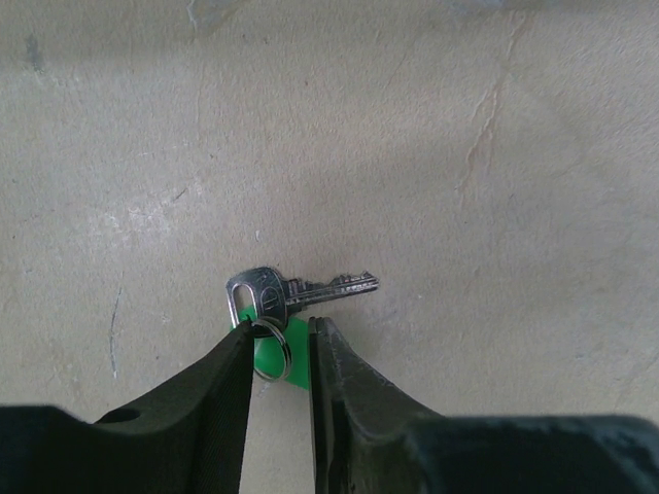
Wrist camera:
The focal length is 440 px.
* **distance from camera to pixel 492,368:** 0.166 meters
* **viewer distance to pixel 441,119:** 0.146 meters
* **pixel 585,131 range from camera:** 0.148 meters
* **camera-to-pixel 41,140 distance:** 0.143 meters
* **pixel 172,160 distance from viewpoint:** 0.146 meters
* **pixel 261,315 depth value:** 0.156 meters
